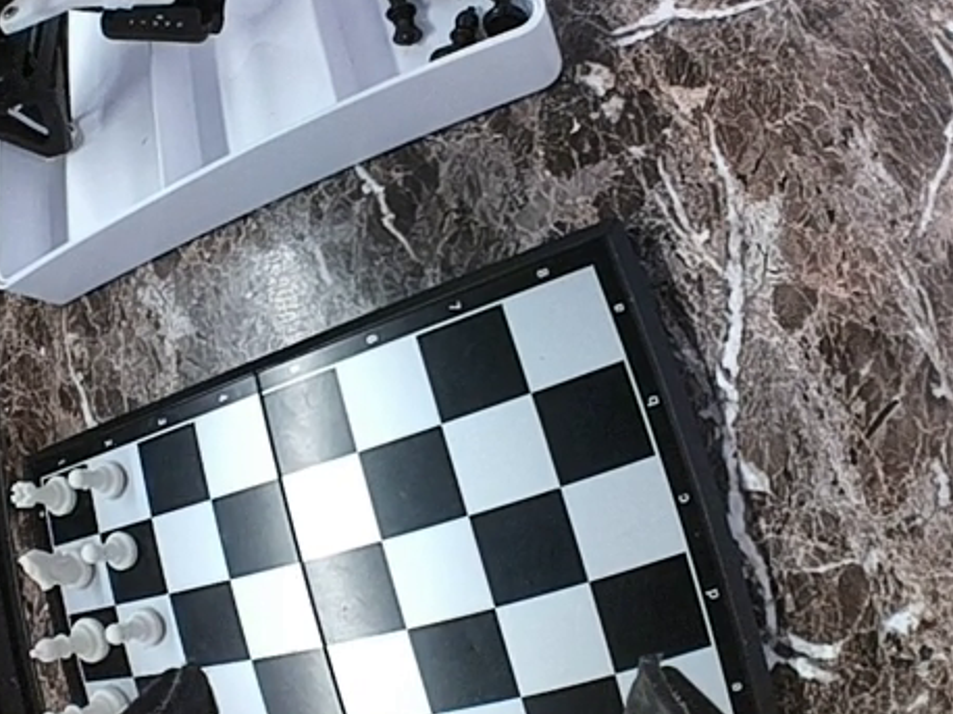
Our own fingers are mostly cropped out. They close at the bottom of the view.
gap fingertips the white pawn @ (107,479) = 8.6 in
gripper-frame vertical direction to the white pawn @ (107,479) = down
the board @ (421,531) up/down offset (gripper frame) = 2.7 in down
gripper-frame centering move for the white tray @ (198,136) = 4.0 in left / 1.7 in up
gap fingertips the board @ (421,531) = 5.4 in
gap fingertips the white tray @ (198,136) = 11.0 in
